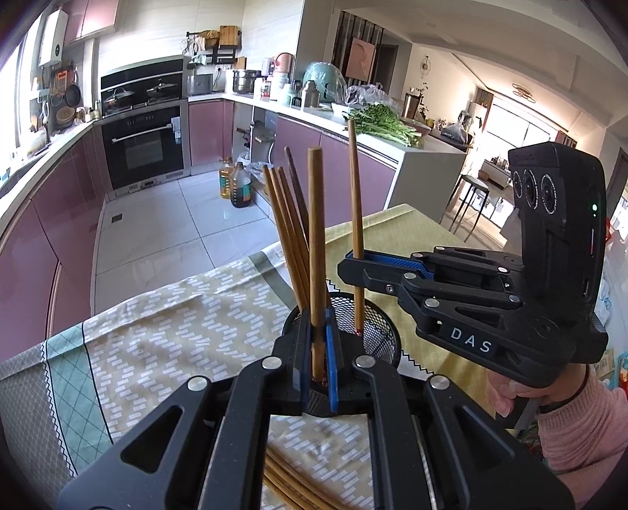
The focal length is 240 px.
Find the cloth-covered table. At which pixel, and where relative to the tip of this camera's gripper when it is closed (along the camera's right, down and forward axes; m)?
(165, 334), offset (-0.175, 0.058, 0.099)

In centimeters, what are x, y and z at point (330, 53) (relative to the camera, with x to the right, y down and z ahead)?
(18.9, -268.8, 239.8)

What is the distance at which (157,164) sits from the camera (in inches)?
67.43

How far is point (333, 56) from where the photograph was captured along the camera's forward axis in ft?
8.073

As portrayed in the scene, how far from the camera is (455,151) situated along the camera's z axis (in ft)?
3.010

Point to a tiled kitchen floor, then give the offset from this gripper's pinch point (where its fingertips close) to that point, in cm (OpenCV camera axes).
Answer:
(188, 220), offset (-90.0, -27.6, 139.7)

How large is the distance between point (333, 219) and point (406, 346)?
848 mm

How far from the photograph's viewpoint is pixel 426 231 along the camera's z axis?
0.472 metres

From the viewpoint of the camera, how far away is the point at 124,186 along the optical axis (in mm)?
1596

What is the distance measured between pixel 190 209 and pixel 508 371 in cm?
189.4

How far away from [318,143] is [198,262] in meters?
0.912

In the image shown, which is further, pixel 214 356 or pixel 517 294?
pixel 214 356

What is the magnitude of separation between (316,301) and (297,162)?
3.794 feet

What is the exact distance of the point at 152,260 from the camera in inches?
47.33

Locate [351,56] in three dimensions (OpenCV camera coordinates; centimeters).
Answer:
(48.7, -276.2, 250.9)

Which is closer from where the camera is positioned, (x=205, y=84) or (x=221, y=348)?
(x=221, y=348)

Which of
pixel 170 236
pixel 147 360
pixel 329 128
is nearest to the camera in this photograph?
pixel 147 360

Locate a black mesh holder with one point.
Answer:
[373,326]

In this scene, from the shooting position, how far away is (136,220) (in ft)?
4.703

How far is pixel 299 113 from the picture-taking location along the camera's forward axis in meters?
0.991
